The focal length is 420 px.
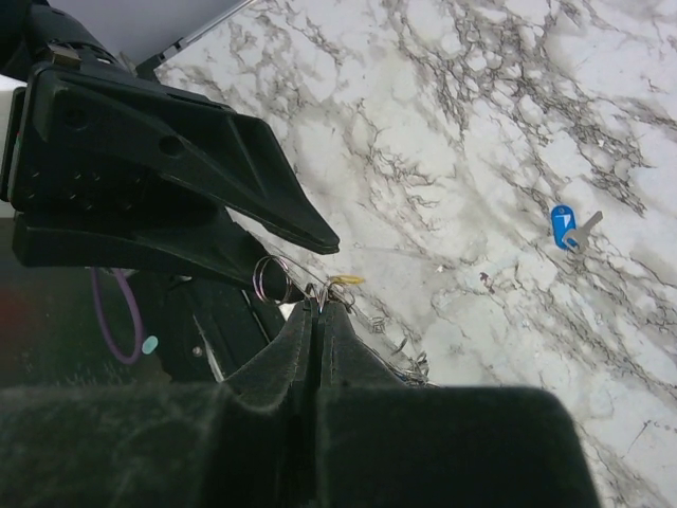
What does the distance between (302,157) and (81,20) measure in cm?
37.5

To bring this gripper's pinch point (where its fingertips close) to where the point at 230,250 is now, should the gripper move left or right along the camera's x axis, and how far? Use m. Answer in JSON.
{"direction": "left", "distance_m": 0.050}

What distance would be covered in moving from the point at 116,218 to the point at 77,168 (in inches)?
1.06

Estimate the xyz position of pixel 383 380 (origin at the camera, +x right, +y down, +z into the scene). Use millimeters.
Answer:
(8, 23, 76)

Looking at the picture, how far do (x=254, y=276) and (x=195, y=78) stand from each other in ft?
1.660

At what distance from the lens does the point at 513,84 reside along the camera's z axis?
487mm

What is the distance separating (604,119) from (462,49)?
18.6cm

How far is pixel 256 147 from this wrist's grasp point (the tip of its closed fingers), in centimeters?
10.0

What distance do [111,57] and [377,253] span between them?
324mm

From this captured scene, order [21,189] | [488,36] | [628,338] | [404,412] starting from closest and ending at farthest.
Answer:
[404,412]
[21,189]
[628,338]
[488,36]

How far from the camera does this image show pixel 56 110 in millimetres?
136

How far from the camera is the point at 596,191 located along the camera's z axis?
0.436 meters

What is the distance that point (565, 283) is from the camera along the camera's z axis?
41.9cm

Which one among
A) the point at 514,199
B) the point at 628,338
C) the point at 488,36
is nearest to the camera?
the point at 628,338

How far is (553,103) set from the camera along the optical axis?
471 mm

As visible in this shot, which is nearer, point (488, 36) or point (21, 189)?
point (21, 189)

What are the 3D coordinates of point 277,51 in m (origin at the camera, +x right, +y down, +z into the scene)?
(-0.089, -0.286, 0.574)

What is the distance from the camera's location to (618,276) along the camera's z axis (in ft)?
1.345

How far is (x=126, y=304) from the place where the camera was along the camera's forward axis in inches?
20.36

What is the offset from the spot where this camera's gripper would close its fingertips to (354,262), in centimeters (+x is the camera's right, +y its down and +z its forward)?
(2.1, -1.3, 32.2)

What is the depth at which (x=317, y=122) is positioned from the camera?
1.739 ft

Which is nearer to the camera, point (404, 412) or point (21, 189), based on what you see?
point (404, 412)

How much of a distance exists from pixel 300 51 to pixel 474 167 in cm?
29.0

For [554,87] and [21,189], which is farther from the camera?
[554,87]

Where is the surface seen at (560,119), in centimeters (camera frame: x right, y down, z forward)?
(24.7, -15.6, 46.4)

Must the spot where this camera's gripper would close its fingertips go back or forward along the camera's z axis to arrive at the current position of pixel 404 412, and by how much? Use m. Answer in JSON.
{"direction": "back", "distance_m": 0.118}

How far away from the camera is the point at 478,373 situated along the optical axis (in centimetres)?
41.4
